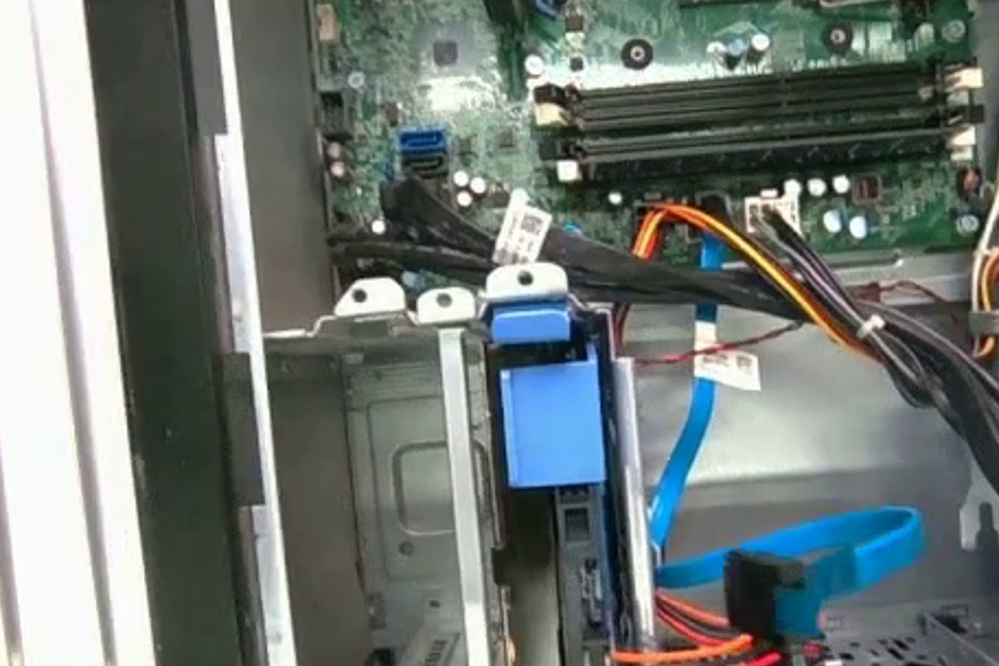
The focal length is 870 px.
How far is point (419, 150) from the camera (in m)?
0.319
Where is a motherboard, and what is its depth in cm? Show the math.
Position in the image: (605, 40)
Edges: (316, 58), (971, 58)
Size in the image = 971 - 316 = 655 px
True size ~ 24.5 cm
Distance = focal length * true size / size in the image = 870 * 24.5 / 655 = 32.5 cm
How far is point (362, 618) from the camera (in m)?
0.330
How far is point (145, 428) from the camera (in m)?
0.173
